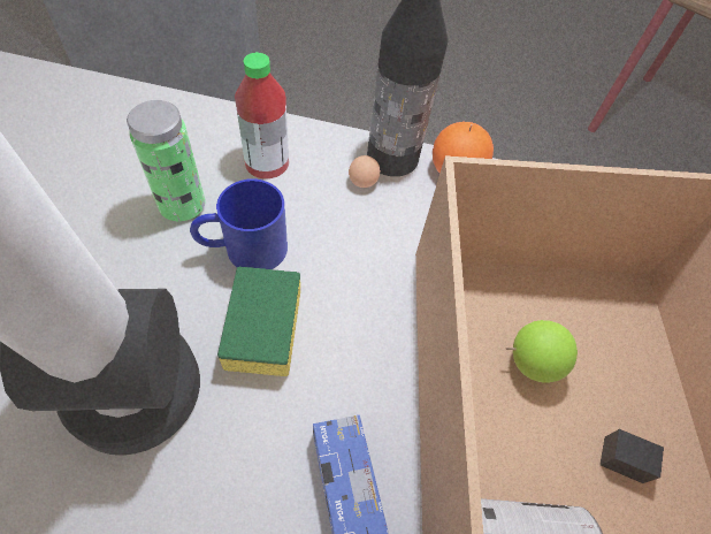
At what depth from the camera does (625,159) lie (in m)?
1.687

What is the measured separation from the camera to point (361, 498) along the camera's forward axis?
45.7 cm

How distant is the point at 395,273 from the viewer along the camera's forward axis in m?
0.641

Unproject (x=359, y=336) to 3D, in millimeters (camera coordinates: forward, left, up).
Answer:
(589, -4, -81)

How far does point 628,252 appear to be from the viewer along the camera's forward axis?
629mm

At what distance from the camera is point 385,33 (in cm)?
58.7

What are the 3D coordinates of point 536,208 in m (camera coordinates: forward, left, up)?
(0.569, -0.196, 0.062)

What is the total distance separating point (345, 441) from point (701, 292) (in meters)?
0.413

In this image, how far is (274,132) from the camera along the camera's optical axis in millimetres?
652

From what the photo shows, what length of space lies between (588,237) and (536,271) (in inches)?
2.92

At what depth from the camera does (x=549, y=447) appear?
53.2 centimetres

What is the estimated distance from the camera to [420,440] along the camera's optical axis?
526 millimetres

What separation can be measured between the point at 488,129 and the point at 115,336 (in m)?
1.560

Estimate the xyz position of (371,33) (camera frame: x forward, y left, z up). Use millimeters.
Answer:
(1979, -55, 882)

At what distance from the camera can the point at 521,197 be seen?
0.554 m
